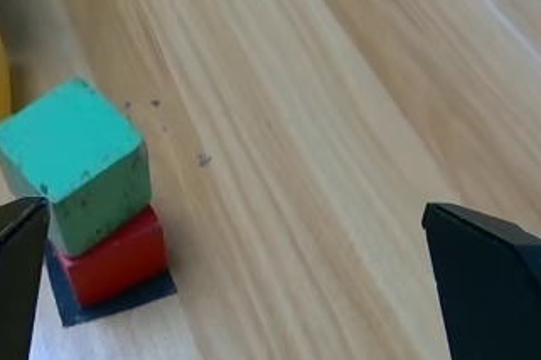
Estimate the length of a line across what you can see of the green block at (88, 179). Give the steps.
Physical span ~ 5.4 cm
Edges: (33, 103), (121, 224)
Span in pixels = sqrt((121 - 33)**2 + (224 - 103)**2) = 150 px
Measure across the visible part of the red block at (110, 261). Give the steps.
Physical span ~ 4.0 cm
Edges: (70, 280), (163, 237)
Span in pixels = sqrt((163 - 70)**2 + (280 - 237)**2) = 102 px
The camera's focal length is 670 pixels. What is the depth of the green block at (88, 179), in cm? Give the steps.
Depth = focal length * physical span / span in pixels = 670 * 5.4 / 150 = 24.1 cm
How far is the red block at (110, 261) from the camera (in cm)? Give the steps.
Depth = focal length * physical span / span in pixels = 670 * 4.0 / 102 = 26.3 cm
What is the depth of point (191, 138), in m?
0.324
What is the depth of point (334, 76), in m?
0.343
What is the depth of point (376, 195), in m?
0.302
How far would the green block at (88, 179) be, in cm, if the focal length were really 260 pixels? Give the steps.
Depth = focal length * physical span / span in pixels = 260 * 5.4 / 150 = 9.4 cm
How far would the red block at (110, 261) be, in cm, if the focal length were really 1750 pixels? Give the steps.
Depth = focal length * physical span / span in pixels = 1750 * 4.0 / 102 = 68.6 cm
